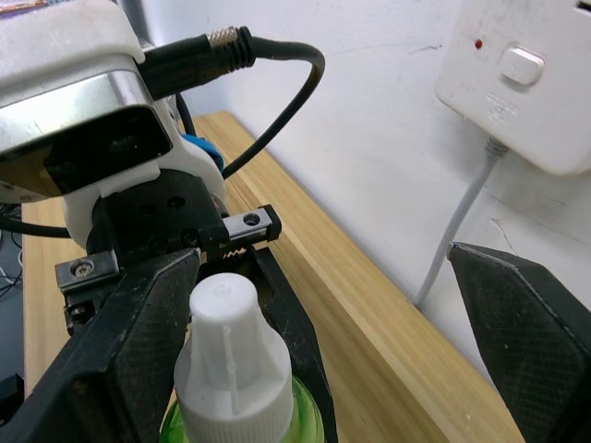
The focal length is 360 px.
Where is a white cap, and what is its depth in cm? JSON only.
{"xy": [233, 369], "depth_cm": 7.3}
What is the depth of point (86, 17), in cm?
8.4
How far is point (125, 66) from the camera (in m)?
0.085
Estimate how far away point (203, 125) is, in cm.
54.3
